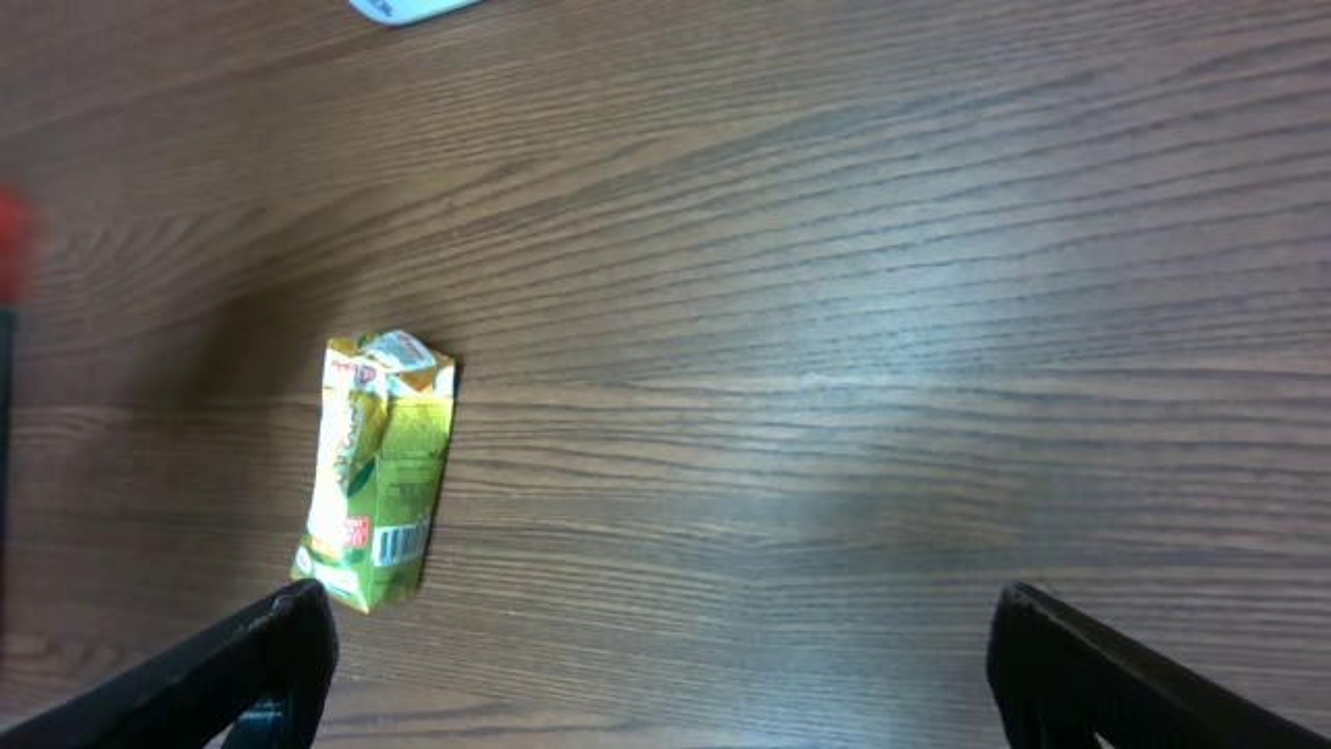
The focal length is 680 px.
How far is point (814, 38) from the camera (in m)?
0.308
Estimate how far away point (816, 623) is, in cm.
29.7
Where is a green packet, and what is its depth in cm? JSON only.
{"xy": [389, 381], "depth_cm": 33.2}
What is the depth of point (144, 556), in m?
0.437
